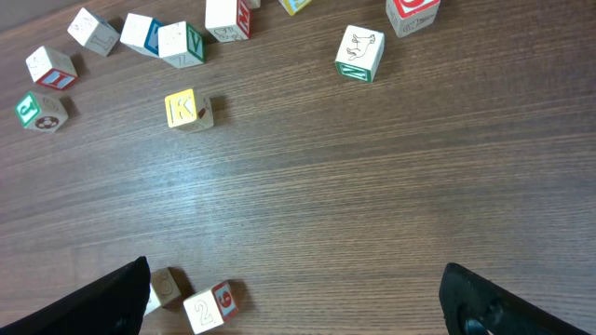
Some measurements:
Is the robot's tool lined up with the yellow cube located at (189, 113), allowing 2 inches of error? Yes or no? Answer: no
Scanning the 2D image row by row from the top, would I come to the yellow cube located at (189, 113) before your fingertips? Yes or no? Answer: yes
